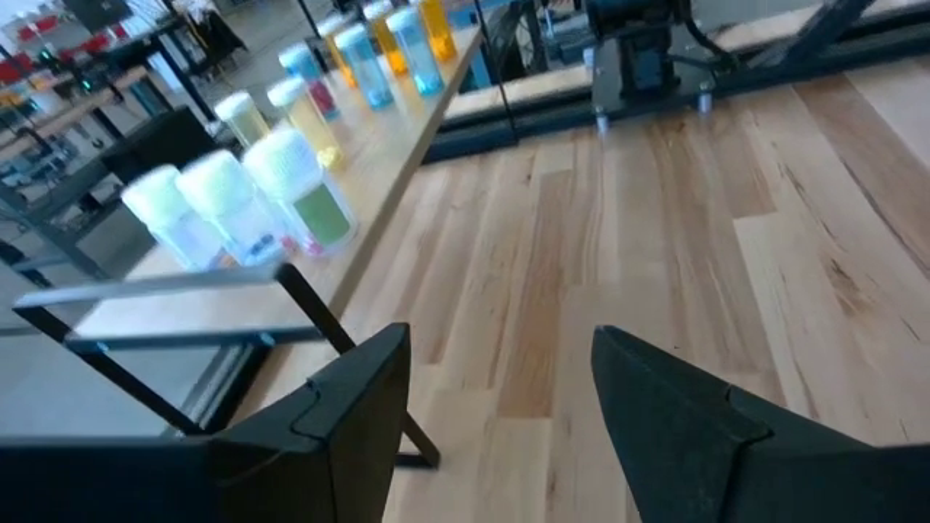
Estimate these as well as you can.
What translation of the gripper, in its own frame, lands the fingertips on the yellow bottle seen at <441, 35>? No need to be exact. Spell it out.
left: four centimetres, then up: eleven centimetres, then forward: thirty-eight centimetres

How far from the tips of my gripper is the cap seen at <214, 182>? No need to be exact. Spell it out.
twenty centimetres

